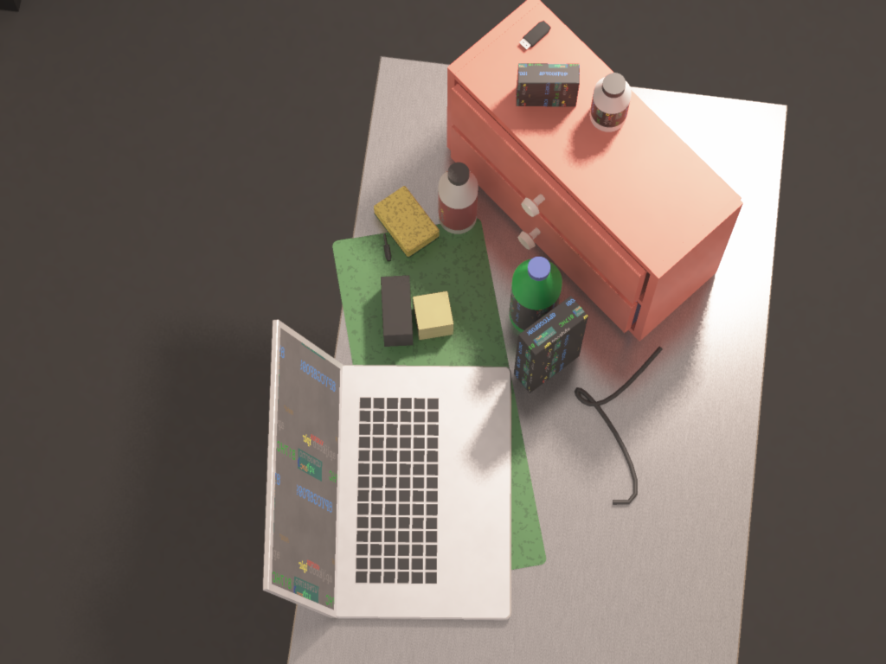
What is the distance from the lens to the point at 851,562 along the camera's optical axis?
147.73 inches

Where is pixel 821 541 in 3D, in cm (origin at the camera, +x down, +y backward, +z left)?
(37.6, -376.4, -67.8)

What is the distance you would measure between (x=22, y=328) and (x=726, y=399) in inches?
58.91

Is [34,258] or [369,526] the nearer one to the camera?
[369,526]

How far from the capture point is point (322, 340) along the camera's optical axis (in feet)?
12.716

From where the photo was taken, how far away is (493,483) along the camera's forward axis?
9.556 feet

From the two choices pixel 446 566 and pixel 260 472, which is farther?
pixel 260 472

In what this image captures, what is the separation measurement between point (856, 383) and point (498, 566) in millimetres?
1210

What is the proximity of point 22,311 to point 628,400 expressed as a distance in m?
1.403

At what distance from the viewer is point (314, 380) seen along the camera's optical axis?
9.391ft

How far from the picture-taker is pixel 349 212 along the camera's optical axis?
3.951 metres

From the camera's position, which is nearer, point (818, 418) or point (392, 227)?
point (392, 227)

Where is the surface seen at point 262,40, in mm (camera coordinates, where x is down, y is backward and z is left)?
(-564, -4057, 348)

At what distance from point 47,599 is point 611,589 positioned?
1268mm

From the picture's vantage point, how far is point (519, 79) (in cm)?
272.5

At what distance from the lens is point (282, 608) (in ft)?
12.227

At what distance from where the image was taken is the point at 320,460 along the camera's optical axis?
9.370 ft
